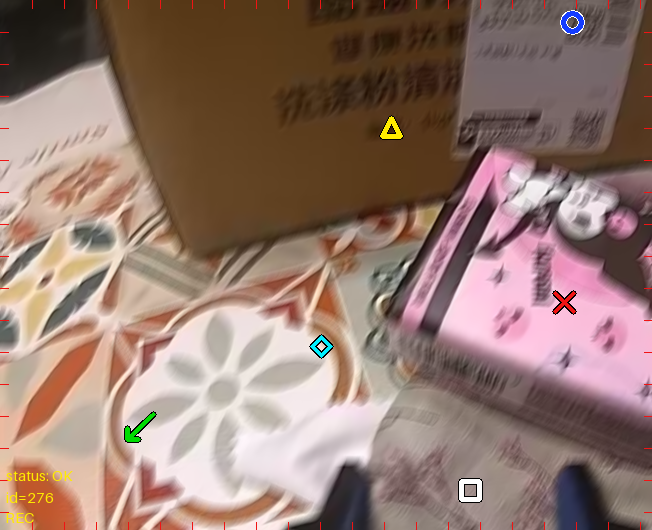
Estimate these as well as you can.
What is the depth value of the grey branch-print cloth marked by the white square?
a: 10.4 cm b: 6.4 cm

a

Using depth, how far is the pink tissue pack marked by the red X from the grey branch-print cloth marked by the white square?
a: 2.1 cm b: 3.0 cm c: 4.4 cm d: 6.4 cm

c

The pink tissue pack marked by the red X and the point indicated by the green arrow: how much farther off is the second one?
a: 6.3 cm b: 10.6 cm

a

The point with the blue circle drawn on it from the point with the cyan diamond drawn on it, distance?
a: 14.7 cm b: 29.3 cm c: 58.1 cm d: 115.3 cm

a

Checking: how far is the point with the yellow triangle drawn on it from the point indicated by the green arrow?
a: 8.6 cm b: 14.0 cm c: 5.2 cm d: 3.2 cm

b

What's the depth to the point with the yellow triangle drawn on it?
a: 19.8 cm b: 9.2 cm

a

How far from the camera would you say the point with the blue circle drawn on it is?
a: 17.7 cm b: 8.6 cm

a

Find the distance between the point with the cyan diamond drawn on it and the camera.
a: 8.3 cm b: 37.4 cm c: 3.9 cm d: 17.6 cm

d

